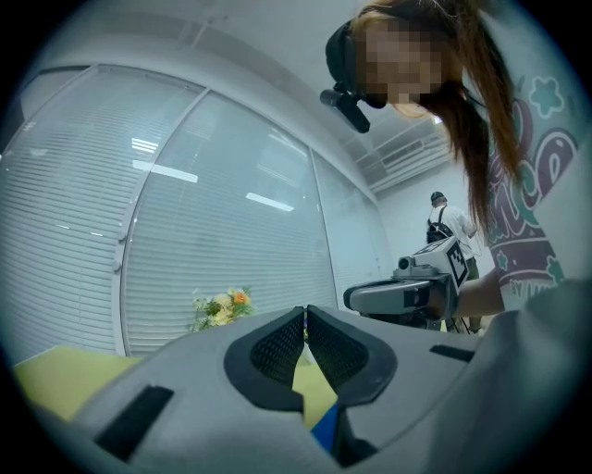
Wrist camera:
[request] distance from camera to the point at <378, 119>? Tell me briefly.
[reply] 181.0 cm or so.
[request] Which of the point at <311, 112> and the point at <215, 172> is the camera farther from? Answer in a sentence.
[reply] The more distant is the point at <311, 112>.
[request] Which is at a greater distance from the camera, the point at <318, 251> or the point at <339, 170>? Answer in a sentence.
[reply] The point at <339, 170> sits farther back.
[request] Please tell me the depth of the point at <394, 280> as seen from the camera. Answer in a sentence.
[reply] The depth is 18.1 cm.
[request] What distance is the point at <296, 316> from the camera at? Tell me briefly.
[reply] Around 9.8 cm.
